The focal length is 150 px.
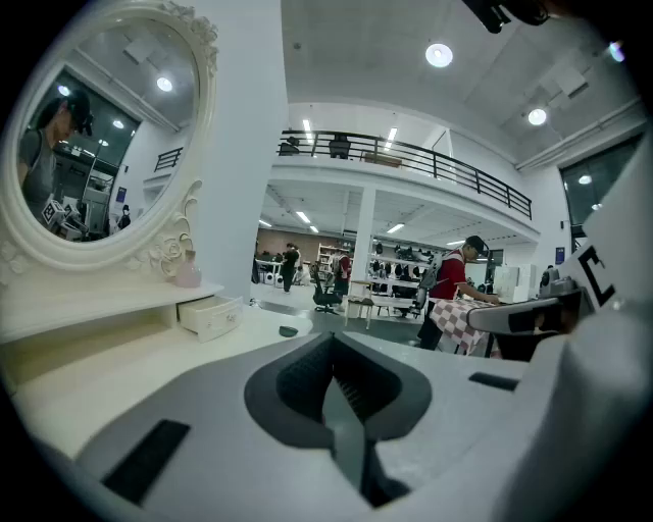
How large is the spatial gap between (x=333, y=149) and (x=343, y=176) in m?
0.902

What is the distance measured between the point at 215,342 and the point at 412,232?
515.8cm

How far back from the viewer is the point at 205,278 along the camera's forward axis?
508 mm

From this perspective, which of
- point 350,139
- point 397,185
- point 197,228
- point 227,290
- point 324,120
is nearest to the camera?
point 197,228

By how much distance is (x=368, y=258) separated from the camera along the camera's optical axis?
2.659 meters

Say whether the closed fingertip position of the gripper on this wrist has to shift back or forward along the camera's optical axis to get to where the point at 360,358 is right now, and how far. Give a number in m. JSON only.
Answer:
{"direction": "back", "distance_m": 0.038}

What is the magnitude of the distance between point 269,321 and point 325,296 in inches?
106.95

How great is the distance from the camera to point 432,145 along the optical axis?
3.341 metres

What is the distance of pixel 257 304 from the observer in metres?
2.678

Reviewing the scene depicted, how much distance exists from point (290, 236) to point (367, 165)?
3.350 meters

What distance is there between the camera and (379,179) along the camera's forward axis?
8.461 feet

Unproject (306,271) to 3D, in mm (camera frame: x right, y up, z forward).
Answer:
(-722, -435, 4850)

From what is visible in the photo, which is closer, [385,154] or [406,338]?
[406,338]

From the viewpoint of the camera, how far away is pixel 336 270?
140.77 inches

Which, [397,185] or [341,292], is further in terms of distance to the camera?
[341,292]

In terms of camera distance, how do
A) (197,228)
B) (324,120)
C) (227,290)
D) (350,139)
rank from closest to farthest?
(197,228)
(227,290)
(350,139)
(324,120)

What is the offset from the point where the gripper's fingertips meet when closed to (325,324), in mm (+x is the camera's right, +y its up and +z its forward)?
(-60, -1010, 2221)

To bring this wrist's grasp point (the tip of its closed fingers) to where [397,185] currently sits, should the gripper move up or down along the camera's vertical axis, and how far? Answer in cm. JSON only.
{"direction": "up", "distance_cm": 141.1}

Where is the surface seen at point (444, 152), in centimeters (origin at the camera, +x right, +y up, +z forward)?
(297.3, 274.1, 295.6)

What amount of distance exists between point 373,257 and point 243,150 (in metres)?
2.556

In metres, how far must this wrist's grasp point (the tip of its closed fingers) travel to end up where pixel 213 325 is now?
0.343

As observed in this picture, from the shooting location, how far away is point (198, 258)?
0.462 meters

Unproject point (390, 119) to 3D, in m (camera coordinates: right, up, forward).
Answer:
(1.571, 3.578, 3.016)

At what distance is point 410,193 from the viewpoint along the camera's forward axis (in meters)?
2.561

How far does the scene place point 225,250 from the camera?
0.619 meters

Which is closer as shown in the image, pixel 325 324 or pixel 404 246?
pixel 325 324

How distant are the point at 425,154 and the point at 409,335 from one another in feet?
12.117
